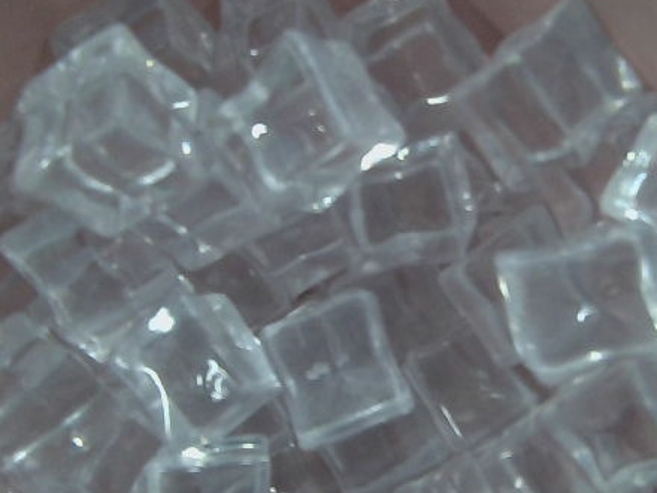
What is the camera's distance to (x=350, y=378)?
14.0 cm

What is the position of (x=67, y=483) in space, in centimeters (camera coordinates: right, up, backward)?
(-5.1, -4.7, -14.0)

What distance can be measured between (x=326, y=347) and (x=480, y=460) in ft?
0.128

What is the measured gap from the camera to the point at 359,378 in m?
0.140

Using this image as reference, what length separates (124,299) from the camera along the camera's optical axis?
14.5 cm

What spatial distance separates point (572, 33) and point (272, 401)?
95mm

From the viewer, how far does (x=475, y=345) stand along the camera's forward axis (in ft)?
0.464

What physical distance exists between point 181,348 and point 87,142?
0.045 meters

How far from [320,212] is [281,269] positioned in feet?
0.048

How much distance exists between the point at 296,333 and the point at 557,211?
0.060 metres

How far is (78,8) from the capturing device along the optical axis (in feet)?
0.484

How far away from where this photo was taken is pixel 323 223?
146 millimetres

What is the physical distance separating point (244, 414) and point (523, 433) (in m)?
0.056

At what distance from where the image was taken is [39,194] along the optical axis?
146 millimetres

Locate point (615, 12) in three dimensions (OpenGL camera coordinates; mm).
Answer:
(55, 45, -131)

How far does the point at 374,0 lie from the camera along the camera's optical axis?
150 mm

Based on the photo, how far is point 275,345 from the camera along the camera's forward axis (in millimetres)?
141

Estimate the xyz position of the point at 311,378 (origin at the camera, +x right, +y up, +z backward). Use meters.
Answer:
(-0.003, -0.027, -0.141)
